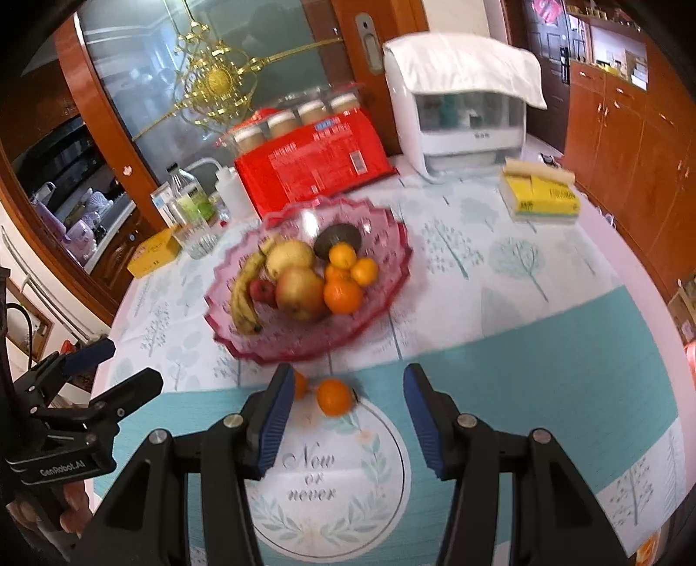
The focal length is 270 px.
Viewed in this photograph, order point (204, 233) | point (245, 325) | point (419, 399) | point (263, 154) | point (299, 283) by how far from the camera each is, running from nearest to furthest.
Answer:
point (419, 399) → point (245, 325) → point (299, 283) → point (263, 154) → point (204, 233)

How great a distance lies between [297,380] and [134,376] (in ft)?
0.58

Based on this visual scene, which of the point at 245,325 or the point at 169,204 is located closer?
the point at 245,325

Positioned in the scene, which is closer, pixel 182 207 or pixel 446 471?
pixel 446 471

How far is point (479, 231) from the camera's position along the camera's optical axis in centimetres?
37.1

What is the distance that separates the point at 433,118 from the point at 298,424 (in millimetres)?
497

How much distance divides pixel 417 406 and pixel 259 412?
0.06 metres

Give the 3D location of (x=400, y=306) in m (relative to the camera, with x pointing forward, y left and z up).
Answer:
(0.328, -0.065, -0.009)

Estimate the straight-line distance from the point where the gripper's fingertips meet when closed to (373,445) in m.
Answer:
0.16

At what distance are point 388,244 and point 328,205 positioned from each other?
13.1 cm

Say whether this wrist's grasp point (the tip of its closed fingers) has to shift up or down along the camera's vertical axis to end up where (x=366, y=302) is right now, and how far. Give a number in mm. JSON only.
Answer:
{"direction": "up", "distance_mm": 33}

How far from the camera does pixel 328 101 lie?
0.42 meters

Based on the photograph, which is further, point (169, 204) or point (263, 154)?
point (169, 204)

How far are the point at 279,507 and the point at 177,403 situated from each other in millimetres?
220

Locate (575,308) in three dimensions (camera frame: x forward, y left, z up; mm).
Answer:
(255, -296, -12)

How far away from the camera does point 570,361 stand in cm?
22.3

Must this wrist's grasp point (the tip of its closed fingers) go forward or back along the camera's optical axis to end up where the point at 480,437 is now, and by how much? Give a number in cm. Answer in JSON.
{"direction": "back", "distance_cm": 6.3}

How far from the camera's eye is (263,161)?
0.42 meters

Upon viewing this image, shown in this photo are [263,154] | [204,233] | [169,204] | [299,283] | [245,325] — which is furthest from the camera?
[169,204]

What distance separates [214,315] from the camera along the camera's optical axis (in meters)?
0.31

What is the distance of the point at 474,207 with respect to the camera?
1.339 ft

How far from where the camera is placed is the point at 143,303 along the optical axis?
0.49 meters

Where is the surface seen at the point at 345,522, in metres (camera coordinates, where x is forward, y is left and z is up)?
(0.193, 0.003, -0.218)

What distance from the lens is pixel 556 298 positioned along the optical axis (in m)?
0.27

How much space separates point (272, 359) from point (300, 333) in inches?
3.05

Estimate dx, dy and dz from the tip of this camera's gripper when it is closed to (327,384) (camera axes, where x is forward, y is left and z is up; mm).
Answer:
(124, 22, -47)

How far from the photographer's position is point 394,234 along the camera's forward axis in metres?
0.32
